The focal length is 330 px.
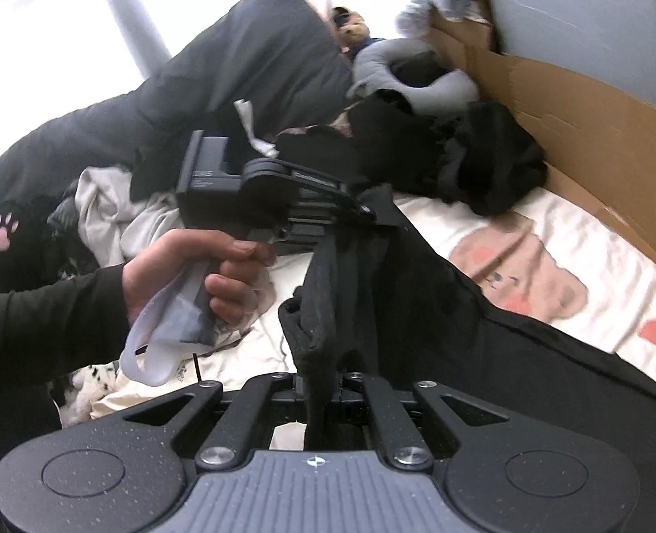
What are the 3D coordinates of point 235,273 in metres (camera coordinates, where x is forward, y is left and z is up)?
(0.258, 0.074, -0.006)

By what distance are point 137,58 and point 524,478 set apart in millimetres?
1059

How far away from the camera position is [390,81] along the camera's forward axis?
23.41 inches

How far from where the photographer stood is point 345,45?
0.696 m

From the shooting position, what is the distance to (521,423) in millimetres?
63

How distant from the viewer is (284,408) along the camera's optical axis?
90mm

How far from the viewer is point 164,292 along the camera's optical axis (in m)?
0.244

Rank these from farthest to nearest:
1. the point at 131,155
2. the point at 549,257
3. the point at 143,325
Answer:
the point at 131,155
the point at 549,257
the point at 143,325

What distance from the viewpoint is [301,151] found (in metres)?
0.558

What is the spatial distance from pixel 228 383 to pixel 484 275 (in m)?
0.358

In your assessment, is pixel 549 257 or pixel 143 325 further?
pixel 549 257

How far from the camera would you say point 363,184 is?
0.523m

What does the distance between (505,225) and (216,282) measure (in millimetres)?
390

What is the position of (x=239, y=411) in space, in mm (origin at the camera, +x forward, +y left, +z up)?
(73, 21, -35)

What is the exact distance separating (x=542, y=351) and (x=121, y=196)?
0.724m

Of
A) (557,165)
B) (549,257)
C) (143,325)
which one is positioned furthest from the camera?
(557,165)

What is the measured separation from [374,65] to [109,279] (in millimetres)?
651

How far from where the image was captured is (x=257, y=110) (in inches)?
26.35

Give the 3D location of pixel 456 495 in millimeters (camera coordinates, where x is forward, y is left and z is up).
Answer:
(44, -23, -39)

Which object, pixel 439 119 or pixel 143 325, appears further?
pixel 439 119

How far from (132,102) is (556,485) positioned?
2.873 ft

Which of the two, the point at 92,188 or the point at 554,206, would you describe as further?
the point at 92,188

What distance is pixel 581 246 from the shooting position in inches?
14.04
